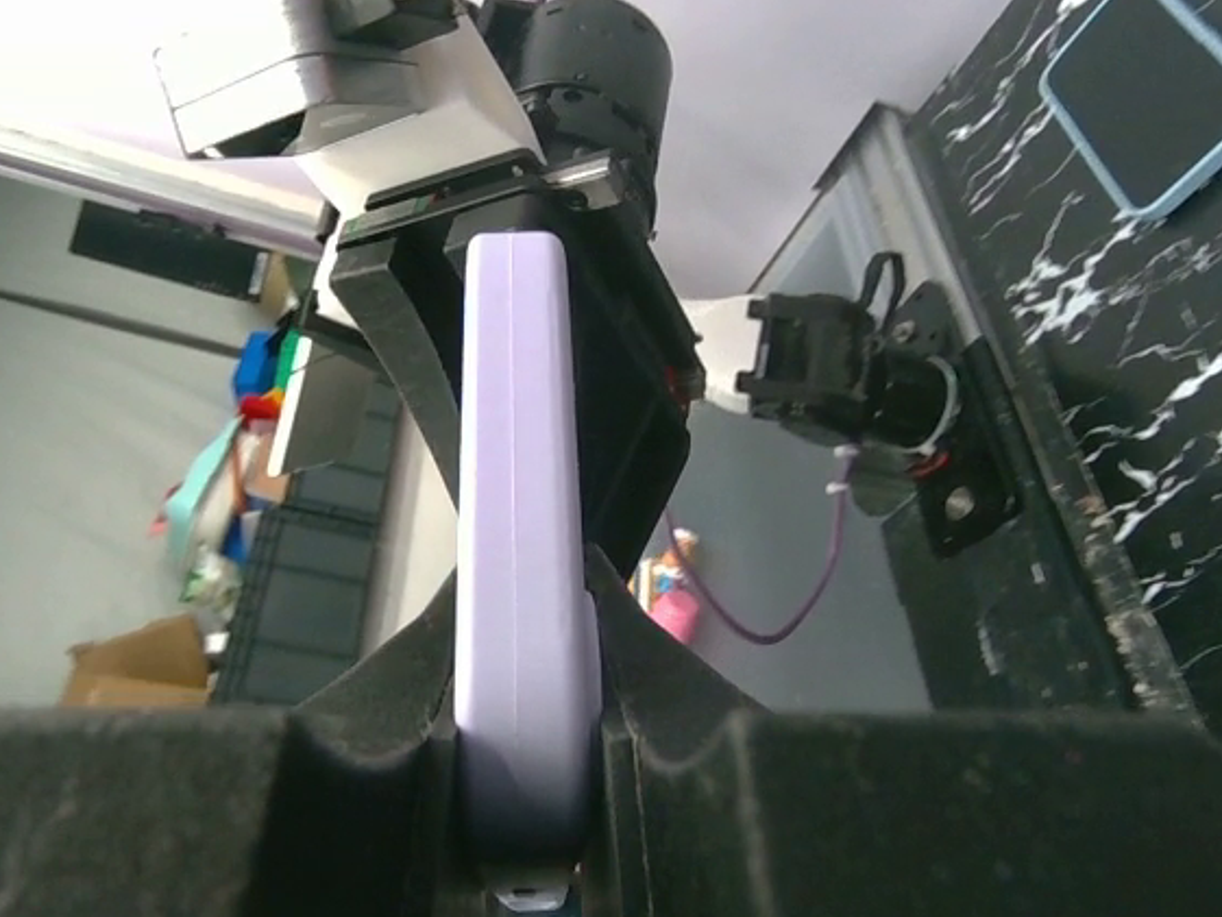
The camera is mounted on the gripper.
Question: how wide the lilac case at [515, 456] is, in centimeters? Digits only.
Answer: 1.2

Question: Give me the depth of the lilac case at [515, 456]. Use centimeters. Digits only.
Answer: 9.0

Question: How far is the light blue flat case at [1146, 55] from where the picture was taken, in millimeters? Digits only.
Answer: 463

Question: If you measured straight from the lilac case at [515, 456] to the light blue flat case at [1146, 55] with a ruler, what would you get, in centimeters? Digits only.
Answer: 54.4

